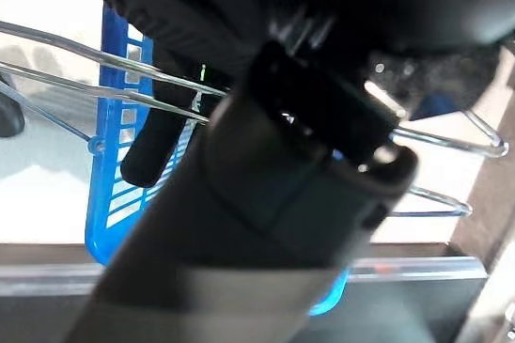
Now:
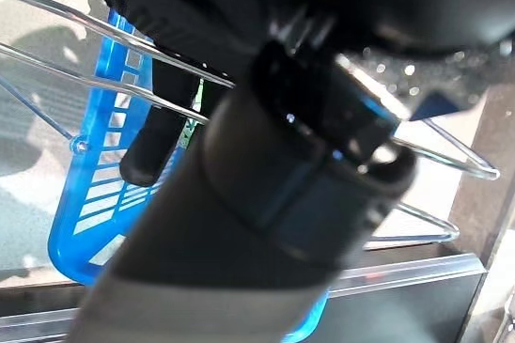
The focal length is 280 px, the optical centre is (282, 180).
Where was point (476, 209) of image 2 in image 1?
[485, 215]
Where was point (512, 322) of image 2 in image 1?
[513, 330]
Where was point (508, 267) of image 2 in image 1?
[512, 275]
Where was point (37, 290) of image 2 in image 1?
[74, 247]
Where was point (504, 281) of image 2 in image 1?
[507, 288]
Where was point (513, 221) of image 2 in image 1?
out of view
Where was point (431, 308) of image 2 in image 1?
[428, 305]
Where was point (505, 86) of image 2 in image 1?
out of view
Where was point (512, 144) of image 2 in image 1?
out of view
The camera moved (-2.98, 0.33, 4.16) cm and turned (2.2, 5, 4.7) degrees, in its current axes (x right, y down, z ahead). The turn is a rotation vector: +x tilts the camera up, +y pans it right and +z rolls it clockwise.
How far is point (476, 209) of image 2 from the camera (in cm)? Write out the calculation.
Same point in image 1: (485, 215)
Lens distortion: small
Without the rotation = (485, 215) rotated by (-2.2, -5, -4.7) degrees = (453, 209)
Parallax in x = 453 − 476 = -23 px
Pixels from centre = 453 − 282 = 171 px
Depth = (focal length × move right − pixels from centre × move ahead) ÷ parallax = (280 × (-2.98) − 171 × 4.16) ÷ (-23) = (-834.4 − 711.36) ÷ (-23) = -1545.76 ÷ (-23) = 67.2 cm
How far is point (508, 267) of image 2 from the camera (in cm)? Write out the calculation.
Same point in image 1: (512, 275)
Lens distortion: small
Without the rotation = (512, 275) rotated by (-2.2, -5, -4.7) degrees = (483, 263)
Parallax in x = 483 − 508 = -25 px
Pixels from centre = 483 − 282 = 201 px
Depth = (focal length × move right − pixels from centre × move ahead) ÷ parallax = (280 × (-2.98) − 201 × 4.16) ÷ (-25) = (-834.4 − 836.16) ÷ (-25) = -1670.56 ÷ (-25) = 66.8 cm
